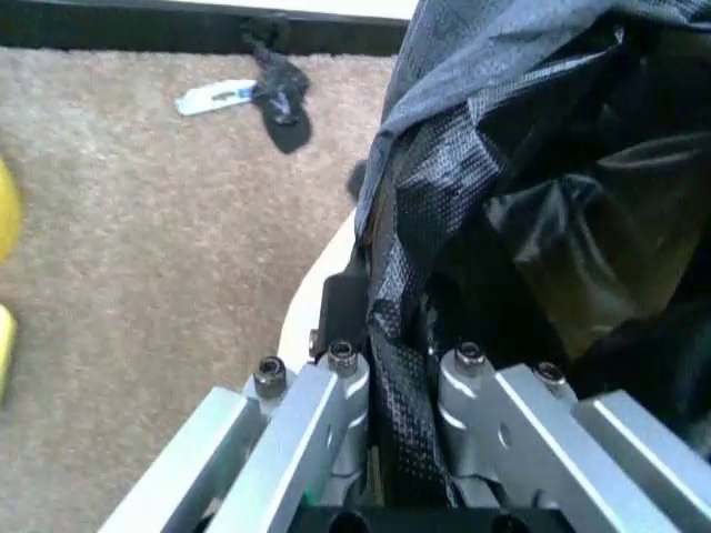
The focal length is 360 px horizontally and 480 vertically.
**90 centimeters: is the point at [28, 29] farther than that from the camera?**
nope

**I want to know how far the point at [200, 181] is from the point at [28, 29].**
~18.8 centimeters

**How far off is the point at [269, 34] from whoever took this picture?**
~46.1 centimeters

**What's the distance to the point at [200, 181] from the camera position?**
~40.5 centimeters

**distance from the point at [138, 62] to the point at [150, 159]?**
~9.4 centimeters

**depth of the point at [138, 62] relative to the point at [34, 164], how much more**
~6.5 centimeters

